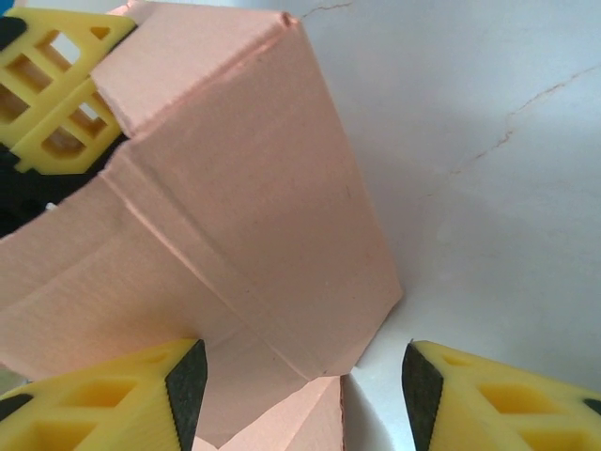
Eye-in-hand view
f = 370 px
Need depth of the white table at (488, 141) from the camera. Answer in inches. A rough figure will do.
5 in or so.
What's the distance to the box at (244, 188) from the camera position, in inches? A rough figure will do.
That's 3 in.
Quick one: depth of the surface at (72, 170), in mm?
I'd estimate 126 mm.
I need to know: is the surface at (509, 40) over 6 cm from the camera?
yep
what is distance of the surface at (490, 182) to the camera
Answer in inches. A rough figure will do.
I'd estimate 5 in.
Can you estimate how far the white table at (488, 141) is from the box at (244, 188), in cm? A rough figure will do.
I'd say 10 cm.
